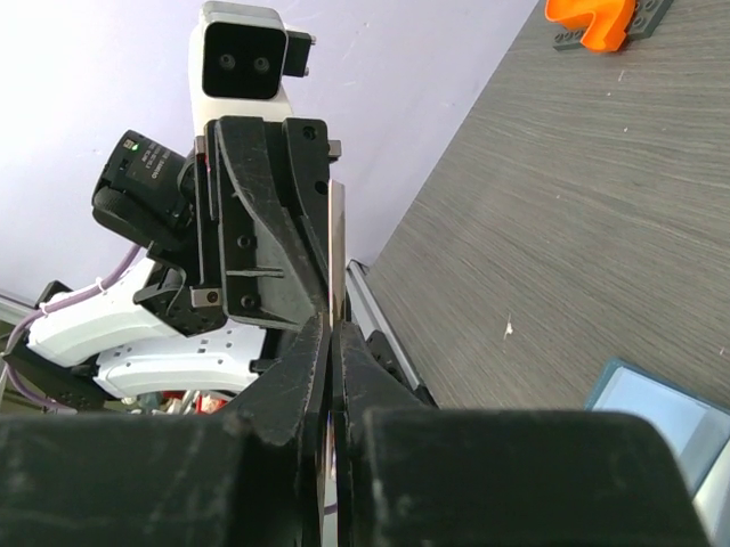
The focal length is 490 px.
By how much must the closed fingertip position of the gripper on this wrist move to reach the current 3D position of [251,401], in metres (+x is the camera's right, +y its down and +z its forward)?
(-0.008, 0.005, -0.066)

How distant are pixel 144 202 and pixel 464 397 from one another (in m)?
0.305

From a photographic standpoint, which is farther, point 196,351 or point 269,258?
point 196,351

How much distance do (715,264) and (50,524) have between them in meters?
0.354

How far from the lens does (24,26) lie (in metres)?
0.564

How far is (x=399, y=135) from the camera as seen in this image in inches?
28.77

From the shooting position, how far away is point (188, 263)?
0.345 meters

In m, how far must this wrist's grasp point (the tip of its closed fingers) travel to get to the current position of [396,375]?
0.400

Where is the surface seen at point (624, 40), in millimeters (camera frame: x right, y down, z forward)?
(237, -213, 461)

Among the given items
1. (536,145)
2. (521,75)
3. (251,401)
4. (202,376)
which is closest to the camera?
(251,401)

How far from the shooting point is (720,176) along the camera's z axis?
0.324 metres

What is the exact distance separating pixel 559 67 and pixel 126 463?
598mm

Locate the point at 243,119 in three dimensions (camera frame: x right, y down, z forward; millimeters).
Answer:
(-59, -75, 237)

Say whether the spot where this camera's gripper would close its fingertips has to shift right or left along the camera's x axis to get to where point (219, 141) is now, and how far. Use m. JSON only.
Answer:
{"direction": "left", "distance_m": 0.058}

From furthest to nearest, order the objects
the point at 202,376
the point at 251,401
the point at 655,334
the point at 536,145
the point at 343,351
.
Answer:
the point at 536,145, the point at 202,376, the point at 655,334, the point at 343,351, the point at 251,401

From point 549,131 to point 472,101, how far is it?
0.259 meters

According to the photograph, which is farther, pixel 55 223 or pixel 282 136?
pixel 55 223

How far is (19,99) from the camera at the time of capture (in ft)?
1.943

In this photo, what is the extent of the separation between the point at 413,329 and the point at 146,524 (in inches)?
21.02

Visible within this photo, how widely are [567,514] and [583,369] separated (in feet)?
1.141

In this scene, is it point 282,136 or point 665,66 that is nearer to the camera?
point 282,136

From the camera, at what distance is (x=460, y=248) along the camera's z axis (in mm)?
550

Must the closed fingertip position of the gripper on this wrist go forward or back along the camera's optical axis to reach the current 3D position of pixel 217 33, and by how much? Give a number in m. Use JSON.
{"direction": "forward", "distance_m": 0.086}

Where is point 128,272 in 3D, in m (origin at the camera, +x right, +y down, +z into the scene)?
(-0.207, 0.000, 0.420)

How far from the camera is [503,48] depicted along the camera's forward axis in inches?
27.98

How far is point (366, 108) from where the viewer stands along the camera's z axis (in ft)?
2.316

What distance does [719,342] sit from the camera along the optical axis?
0.920ft
